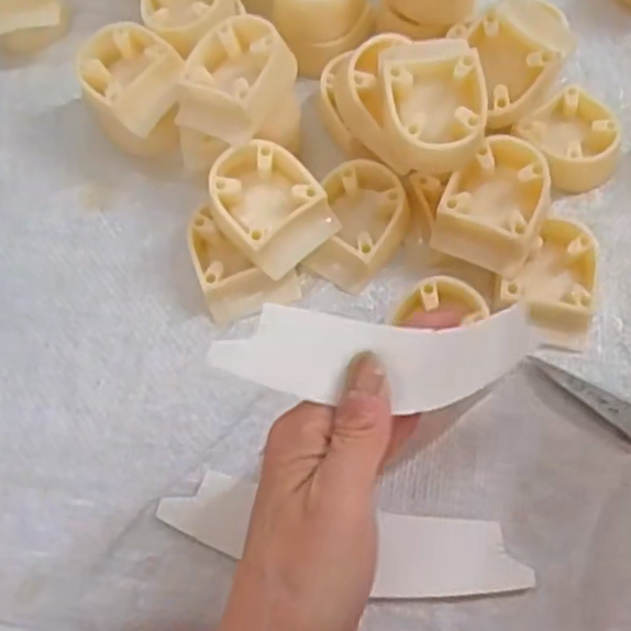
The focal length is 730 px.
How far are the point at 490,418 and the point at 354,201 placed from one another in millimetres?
129

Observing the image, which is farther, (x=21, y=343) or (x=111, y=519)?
(x=21, y=343)

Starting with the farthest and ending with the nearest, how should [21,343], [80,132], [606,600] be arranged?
1. [80,132]
2. [21,343]
3. [606,600]

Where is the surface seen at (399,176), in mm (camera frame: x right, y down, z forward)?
(43, -70, 364)

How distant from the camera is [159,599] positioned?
320mm

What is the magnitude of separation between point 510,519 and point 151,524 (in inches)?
6.17

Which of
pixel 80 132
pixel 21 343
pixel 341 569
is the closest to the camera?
pixel 341 569

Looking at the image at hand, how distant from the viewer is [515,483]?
323 mm

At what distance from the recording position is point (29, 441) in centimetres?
34.9

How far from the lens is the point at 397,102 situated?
33.5 cm

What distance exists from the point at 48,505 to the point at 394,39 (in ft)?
0.875

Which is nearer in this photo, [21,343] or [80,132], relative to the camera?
[21,343]

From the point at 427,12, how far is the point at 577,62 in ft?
0.304

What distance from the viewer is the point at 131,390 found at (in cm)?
35.7

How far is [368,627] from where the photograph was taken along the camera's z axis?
31.3 cm

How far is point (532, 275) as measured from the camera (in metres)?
0.352

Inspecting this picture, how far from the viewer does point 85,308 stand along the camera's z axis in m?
0.376

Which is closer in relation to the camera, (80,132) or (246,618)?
(246,618)

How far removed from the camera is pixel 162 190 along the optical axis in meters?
0.393

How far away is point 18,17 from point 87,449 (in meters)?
0.252

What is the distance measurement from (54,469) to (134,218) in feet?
0.433

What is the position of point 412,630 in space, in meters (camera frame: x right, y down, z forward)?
(0.041, 0.130, 0.310)

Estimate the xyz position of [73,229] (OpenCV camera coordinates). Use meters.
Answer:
(-0.127, -0.046, 0.392)
